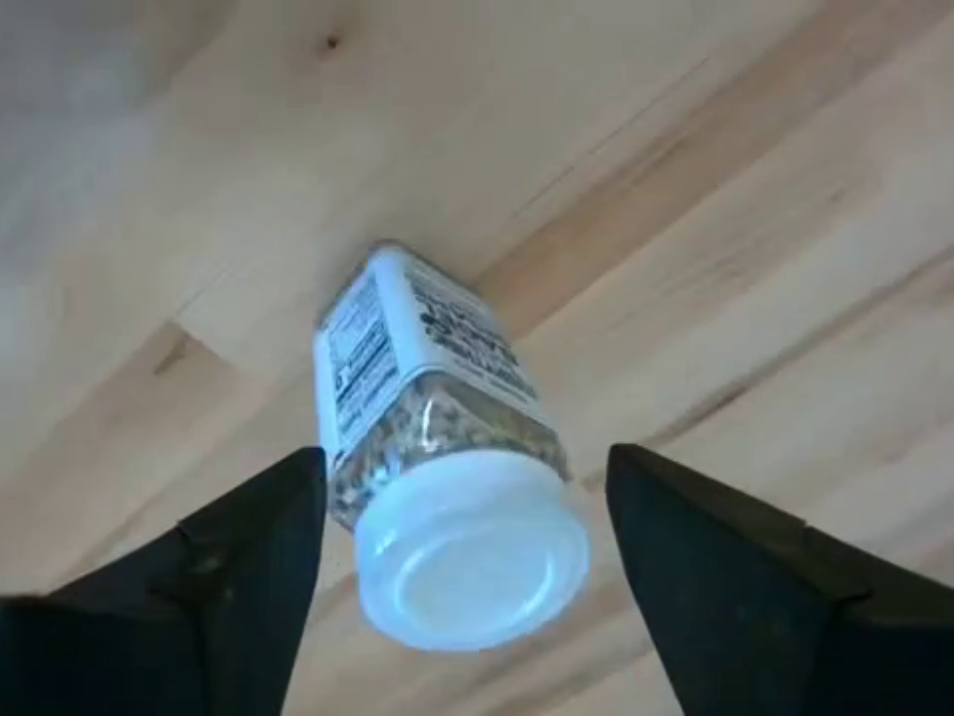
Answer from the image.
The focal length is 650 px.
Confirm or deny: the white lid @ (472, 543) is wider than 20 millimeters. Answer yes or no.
Yes.

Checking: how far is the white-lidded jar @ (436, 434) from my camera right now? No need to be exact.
Somewhere near 124 millimeters.

